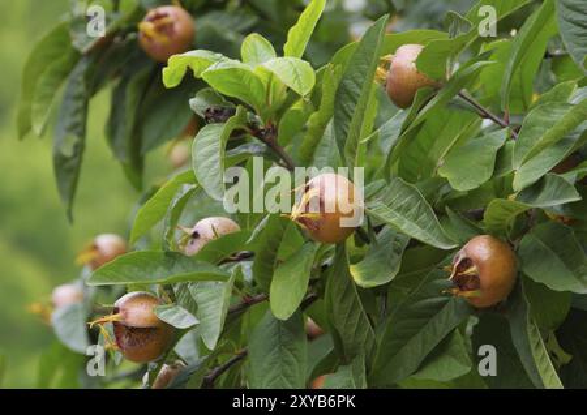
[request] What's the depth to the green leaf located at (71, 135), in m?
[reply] about 1.226 m
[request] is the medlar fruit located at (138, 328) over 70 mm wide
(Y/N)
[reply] N
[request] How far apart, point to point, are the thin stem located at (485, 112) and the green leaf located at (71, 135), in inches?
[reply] about 16.2 in
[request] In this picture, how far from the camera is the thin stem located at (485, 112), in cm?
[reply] about 90.0 cm
